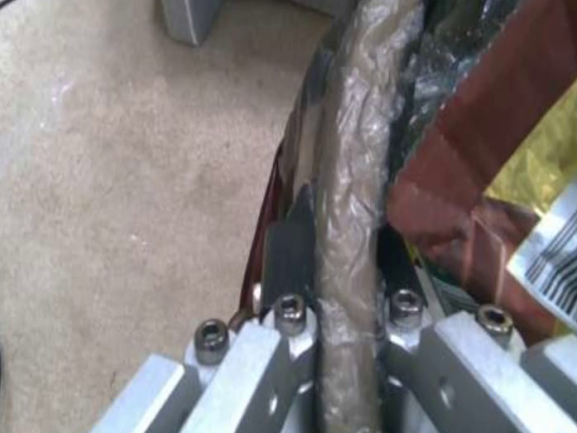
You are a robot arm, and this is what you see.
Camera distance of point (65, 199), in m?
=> 0.473 m
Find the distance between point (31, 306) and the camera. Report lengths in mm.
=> 416 mm
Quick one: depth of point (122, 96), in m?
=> 0.545 m
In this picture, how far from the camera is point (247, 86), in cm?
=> 56.6 cm
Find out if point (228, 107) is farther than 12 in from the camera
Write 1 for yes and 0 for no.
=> 1
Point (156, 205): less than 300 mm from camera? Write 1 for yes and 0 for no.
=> 0
